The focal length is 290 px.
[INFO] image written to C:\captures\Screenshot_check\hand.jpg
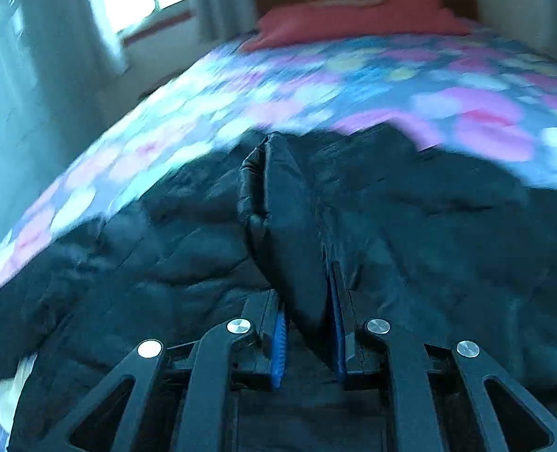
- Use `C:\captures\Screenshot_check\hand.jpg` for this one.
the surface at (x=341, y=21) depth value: 91 cm.
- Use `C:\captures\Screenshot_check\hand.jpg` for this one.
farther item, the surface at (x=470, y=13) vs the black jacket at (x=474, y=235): The surface at (x=470, y=13).
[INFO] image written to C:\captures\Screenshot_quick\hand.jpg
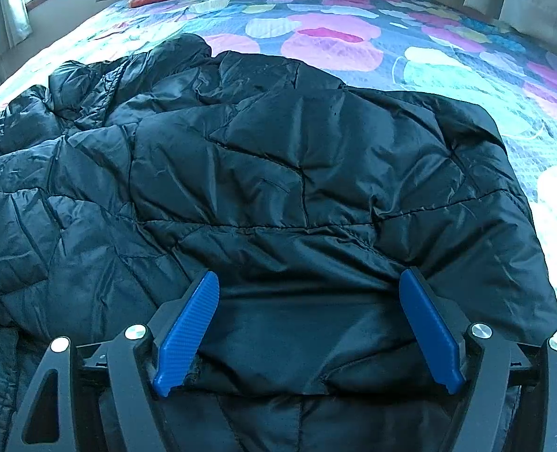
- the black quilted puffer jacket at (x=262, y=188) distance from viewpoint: 13 cm.
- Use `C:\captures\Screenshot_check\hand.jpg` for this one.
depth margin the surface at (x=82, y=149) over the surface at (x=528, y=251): 172 cm.
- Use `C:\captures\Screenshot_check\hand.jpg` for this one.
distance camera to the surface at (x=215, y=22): 127 cm.
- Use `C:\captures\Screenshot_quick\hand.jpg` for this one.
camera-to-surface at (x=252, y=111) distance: 15 cm.
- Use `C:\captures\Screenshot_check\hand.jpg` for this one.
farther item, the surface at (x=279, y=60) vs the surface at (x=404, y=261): The surface at (x=279, y=60).
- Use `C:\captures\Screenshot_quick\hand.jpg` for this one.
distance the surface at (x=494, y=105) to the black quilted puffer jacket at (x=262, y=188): 24 cm.
